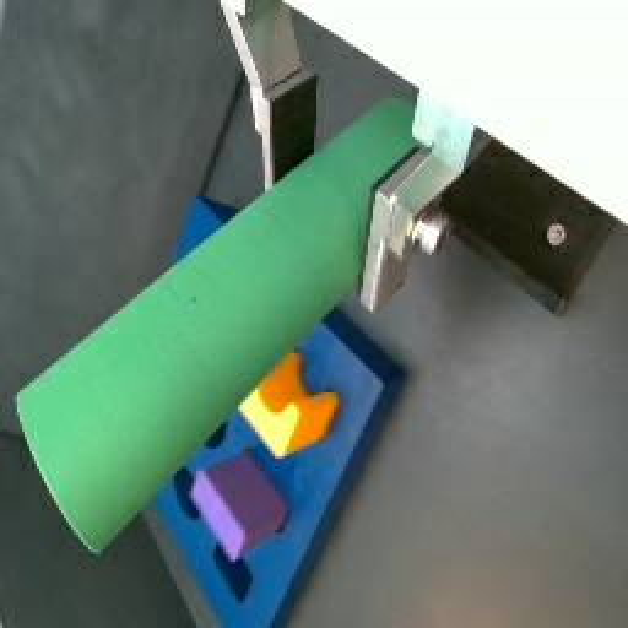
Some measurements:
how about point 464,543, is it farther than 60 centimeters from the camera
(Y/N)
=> N.
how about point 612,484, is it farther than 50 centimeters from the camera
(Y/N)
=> N.
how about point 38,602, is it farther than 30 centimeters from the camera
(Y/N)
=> Y.
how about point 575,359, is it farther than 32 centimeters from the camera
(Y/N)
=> N.
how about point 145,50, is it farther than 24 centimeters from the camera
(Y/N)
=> Y.
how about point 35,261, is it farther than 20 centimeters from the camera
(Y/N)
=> Y.
